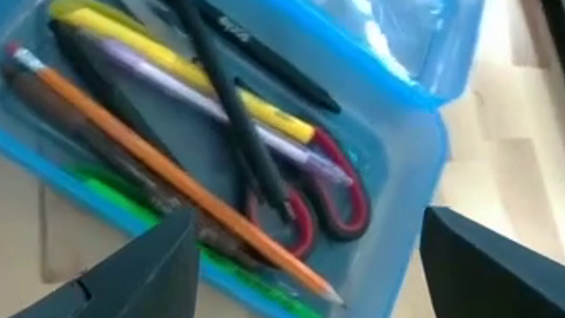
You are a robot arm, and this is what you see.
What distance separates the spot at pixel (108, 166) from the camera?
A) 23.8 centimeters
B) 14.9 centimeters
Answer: A
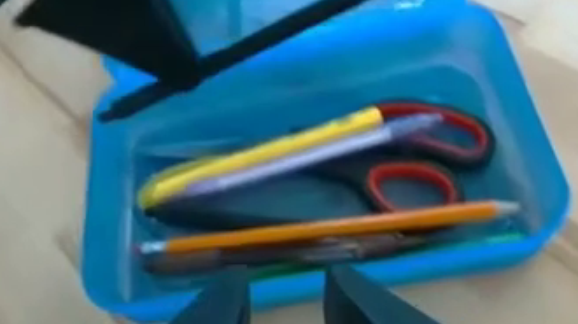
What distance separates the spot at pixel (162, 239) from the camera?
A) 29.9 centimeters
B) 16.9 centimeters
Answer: A
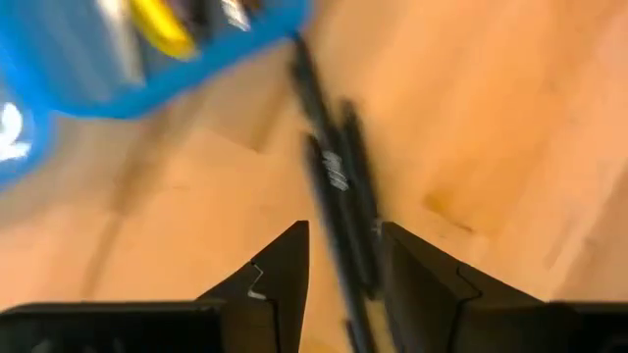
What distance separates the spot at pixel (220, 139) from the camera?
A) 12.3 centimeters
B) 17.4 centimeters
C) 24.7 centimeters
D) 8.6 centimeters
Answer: B
